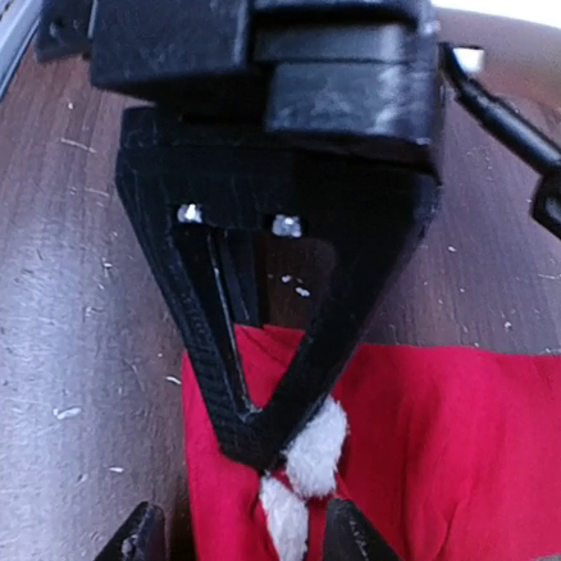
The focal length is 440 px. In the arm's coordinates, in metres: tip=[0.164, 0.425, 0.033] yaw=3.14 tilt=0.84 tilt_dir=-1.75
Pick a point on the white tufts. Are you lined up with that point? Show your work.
White tufts: pixel (317, 447)
Where the gripper would land, going straight down: (237, 518)
Offset right in the image ≈ 0.017 m
Offset up in the image ≈ 0.018 m
Image right, in the arm's axes = (cos(yaw), sin(yaw)) = (cos(3.14), sin(3.14)) = (-1.000, 0.002)
Image up, in the arm's axes = (-sin(yaw), cos(yaw)) = (-0.002, -1.000)
Move = offset right × image right + offset up × image up = 0.017 × (-1.000, 0.002) + 0.018 × (-0.002, -1.000) = (-0.017, -0.018) m
Target = tip + move = (0.164, 0.425) + (-0.017, -0.018) = (0.147, 0.407) m
Distance to move = √((-0.017)² + (-0.018)²) = 0.025 m
Lined up (within 0.02 m)? 0.025 ≥ 0.02, so no
